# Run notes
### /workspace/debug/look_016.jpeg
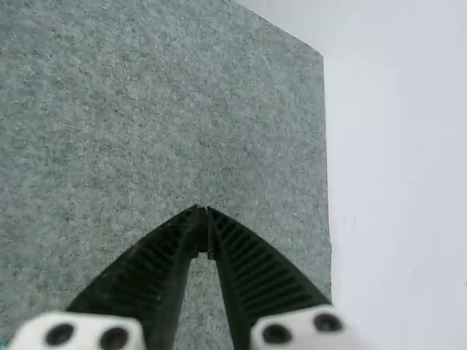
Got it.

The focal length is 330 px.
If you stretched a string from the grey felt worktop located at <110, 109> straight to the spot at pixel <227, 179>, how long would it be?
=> ~122 mm
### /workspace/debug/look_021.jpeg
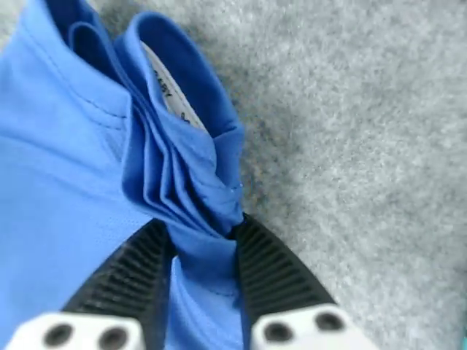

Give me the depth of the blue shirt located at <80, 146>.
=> Somewhere near 127 mm.
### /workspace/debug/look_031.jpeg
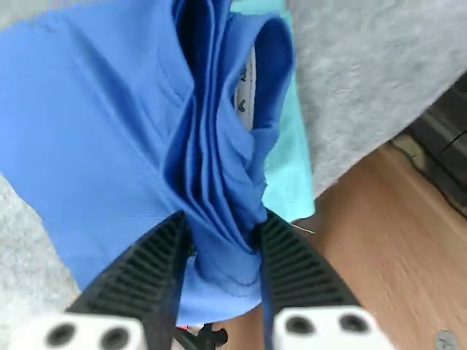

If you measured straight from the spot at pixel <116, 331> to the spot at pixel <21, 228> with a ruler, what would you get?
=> 220 mm or so.
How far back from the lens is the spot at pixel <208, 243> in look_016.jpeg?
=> 127 mm.
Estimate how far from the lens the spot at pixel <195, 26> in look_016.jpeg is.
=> 332 mm.
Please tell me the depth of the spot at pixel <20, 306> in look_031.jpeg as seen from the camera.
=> It's 298 mm away.
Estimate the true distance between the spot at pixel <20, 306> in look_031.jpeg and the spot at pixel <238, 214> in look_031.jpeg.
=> They're about 281 mm apart.
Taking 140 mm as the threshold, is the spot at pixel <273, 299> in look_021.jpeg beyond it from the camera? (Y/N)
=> N
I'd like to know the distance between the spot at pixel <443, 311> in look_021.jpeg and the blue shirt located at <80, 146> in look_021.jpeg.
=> 165 mm or so.
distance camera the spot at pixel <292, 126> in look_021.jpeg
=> I'd say 129 mm.
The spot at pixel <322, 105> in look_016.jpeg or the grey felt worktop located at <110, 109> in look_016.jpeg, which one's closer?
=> Looks like the grey felt worktop located at <110, 109> in look_016.jpeg.
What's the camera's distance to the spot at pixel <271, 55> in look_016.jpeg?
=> That's 384 mm.
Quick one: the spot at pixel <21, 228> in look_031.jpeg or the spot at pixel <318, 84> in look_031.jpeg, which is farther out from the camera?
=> It's the spot at pixel <21, 228> in look_031.jpeg.
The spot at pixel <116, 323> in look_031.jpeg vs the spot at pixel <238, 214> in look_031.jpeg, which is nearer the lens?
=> It's the spot at pixel <116, 323> in look_031.jpeg.
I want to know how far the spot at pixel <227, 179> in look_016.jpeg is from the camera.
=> Estimated at 322 mm.
